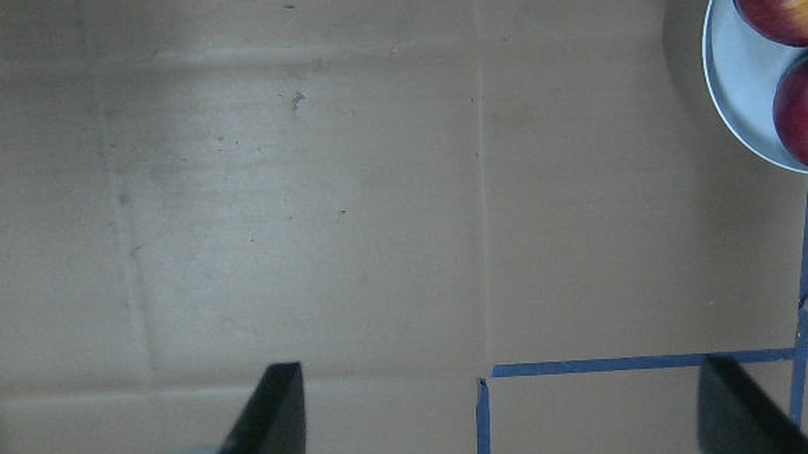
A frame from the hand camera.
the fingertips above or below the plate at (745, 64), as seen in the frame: Below
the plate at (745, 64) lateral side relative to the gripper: Right
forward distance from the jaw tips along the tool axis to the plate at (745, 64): 27 centimetres
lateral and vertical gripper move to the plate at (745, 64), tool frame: Right by 18 centimetres, up by 8 centimetres
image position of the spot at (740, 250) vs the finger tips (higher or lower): Higher
